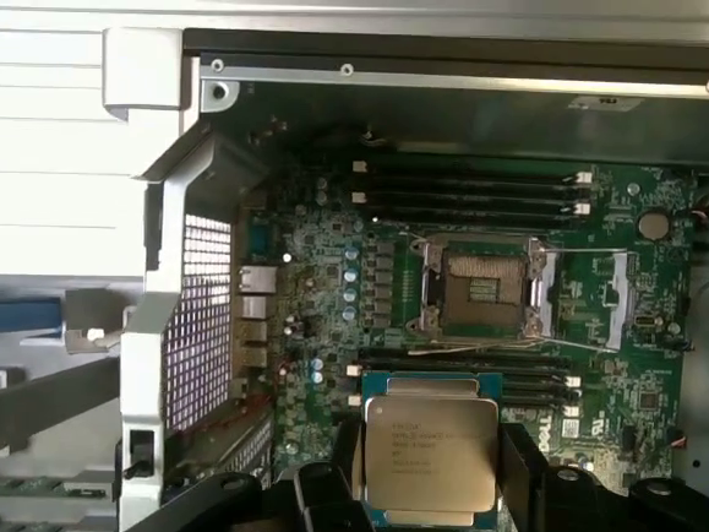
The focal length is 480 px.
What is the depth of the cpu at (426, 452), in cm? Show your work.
True span ≈ 4.3 cm
Opposite edges: (425, 524), (428, 374)
Span in pixels = √((428 - 425)² + (524 - 374)²) = 150 px
Distance from the camera = focal length · true span / span in pixels = 480 · 4.3 / 150 = 13.8 cm
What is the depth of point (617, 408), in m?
0.342
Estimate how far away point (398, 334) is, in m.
0.344
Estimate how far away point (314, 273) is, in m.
0.343
